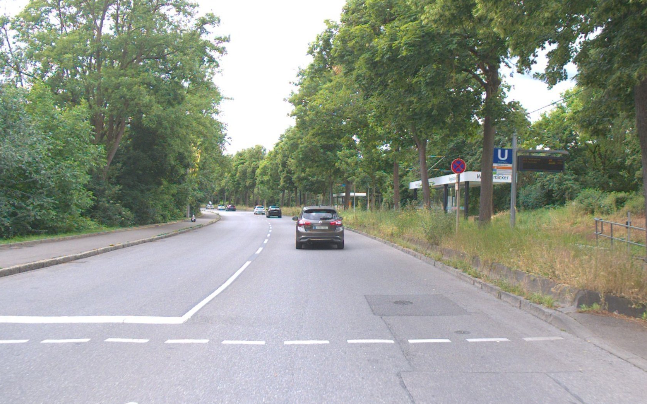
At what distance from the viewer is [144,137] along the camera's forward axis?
126 ft

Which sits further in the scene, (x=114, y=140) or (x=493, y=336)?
(x=114, y=140)

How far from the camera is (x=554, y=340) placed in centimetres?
727

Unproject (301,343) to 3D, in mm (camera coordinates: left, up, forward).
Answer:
(250, -1561, 7238)

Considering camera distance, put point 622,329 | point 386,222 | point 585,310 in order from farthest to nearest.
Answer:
1. point 386,222
2. point 585,310
3. point 622,329

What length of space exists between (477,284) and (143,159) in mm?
29474

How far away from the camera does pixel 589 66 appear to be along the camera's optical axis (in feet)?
36.0

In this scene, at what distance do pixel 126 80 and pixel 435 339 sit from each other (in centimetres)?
3057

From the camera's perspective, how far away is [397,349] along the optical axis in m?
6.86

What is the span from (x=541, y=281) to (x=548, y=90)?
4.28 metres

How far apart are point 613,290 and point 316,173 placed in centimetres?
5588

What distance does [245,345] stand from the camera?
714cm

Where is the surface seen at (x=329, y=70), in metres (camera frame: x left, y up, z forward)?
(-0.17, 3.61, 18.04)

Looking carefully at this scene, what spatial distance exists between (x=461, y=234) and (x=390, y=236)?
32.5ft

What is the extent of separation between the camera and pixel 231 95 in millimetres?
49514

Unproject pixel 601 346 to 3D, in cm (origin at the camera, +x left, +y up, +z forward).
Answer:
(-310, -154, 685)

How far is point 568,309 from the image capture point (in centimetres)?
843

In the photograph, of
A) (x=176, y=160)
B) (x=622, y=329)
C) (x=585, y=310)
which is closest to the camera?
(x=622, y=329)

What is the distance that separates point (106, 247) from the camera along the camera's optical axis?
73.0ft

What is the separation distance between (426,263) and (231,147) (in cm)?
5598

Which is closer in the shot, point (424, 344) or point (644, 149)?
point (424, 344)

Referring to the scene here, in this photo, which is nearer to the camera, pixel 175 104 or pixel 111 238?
pixel 111 238

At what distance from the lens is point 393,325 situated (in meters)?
8.39
